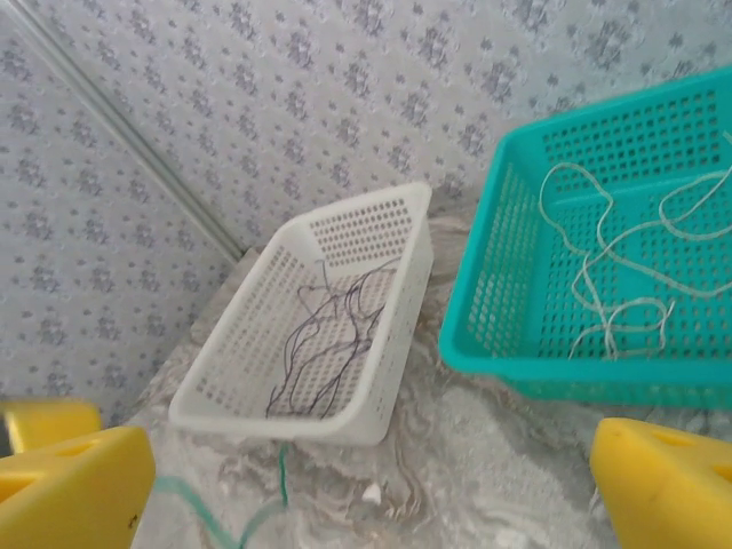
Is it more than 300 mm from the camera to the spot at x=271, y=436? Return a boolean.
true
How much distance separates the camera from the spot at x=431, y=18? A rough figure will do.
50 cm
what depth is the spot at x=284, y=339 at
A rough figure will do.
63 cm
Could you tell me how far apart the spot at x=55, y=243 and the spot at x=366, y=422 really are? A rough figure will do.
65 cm
